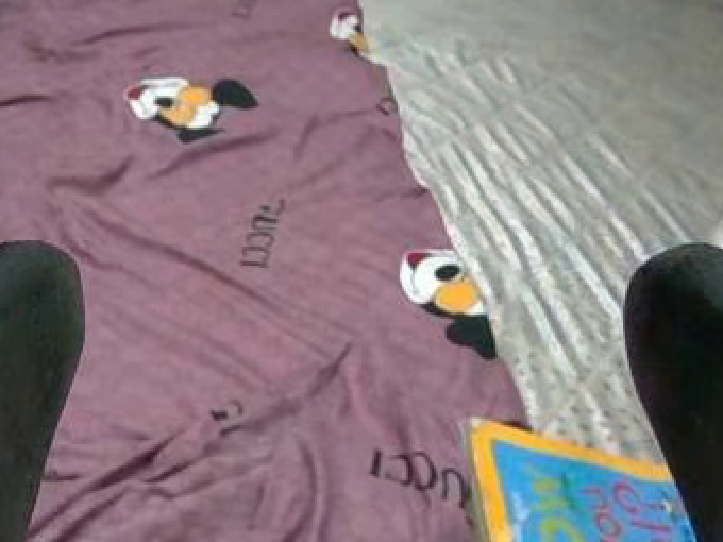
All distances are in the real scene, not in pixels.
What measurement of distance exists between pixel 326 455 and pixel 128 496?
0.115 m

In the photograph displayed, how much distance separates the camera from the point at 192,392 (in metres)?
0.554

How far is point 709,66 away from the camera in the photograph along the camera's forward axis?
138.9 cm

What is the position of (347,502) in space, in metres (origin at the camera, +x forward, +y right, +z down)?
(0.481, -0.008, 0.127)

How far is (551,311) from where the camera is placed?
29.92 inches

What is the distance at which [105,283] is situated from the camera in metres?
0.621

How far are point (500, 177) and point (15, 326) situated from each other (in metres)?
0.872

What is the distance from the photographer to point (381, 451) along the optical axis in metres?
0.519

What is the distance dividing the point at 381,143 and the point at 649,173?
339 mm

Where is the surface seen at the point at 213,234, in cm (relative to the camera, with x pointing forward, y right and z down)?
(70.3, -12.2, -2.9)

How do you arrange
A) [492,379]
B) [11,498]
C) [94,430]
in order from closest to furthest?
[11,498], [94,430], [492,379]

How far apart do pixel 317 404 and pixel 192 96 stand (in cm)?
43.5

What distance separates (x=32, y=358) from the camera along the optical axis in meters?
0.085

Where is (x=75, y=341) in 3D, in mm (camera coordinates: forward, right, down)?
(102, -34, 8)

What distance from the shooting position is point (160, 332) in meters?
0.596

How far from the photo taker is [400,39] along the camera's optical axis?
1.164 metres

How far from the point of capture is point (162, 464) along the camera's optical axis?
0.483m

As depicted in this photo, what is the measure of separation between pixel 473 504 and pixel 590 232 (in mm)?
433

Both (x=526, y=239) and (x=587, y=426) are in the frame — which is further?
(x=526, y=239)

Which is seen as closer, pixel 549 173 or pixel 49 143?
pixel 49 143

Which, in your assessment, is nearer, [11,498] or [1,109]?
[11,498]

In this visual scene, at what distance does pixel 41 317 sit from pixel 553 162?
93.7 centimetres

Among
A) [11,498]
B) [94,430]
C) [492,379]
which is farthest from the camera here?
[492,379]
